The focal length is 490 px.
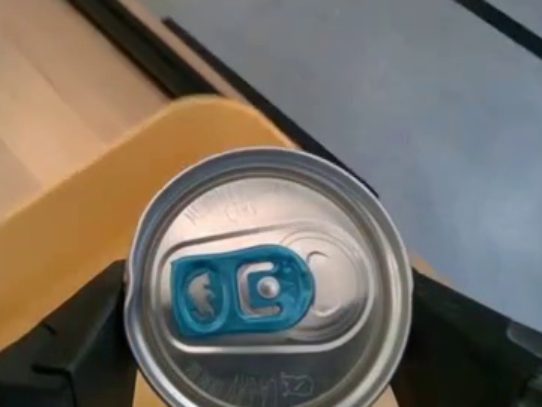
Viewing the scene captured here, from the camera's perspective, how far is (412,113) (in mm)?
1396

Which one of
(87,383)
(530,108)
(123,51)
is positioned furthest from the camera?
(530,108)

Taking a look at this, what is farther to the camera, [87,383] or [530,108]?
[530,108]

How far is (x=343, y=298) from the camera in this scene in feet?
0.291

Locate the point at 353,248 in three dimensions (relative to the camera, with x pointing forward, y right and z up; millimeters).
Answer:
(91, 15, -8)

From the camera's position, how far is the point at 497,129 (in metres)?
1.409

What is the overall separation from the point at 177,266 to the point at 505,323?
0.175ft

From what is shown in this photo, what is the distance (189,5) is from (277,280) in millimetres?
1523

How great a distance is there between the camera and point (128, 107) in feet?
1.036

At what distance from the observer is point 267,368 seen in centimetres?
8.5

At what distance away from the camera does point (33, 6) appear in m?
0.341

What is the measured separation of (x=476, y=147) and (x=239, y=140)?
50.38 inches

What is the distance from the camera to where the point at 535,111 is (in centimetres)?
145.0

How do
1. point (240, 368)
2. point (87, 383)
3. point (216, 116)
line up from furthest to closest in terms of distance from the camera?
point (216, 116), point (240, 368), point (87, 383)

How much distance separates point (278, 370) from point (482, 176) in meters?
1.379

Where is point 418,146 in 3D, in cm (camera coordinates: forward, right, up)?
(135.4, 39.1, 15.4)

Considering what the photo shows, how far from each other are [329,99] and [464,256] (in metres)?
0.539

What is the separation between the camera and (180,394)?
0.267 ft

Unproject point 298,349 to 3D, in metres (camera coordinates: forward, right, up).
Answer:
(0.086, 0.005, -0.026)

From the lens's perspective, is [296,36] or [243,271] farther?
[296,36]

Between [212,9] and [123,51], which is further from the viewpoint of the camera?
[212,9]

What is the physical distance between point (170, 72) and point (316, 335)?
26.1 cm

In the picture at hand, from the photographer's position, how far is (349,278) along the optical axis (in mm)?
89
